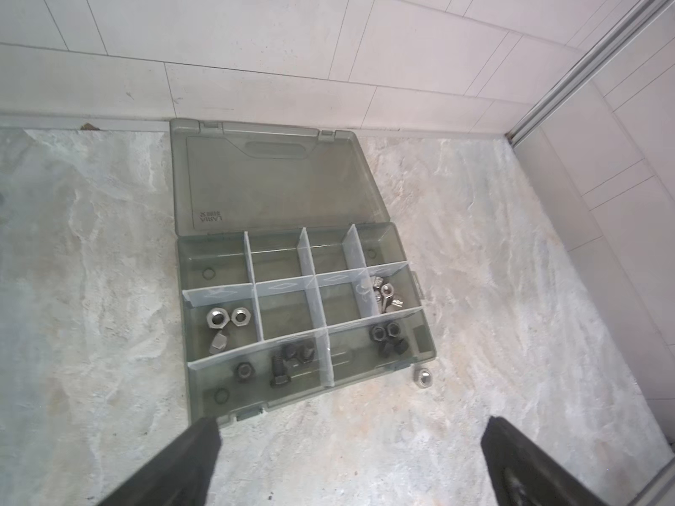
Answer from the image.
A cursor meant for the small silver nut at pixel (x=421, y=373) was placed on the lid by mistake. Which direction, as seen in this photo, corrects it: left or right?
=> Right
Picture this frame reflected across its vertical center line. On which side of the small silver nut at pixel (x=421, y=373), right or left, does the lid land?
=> Right
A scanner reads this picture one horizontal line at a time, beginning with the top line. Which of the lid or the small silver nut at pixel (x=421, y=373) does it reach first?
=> The lid
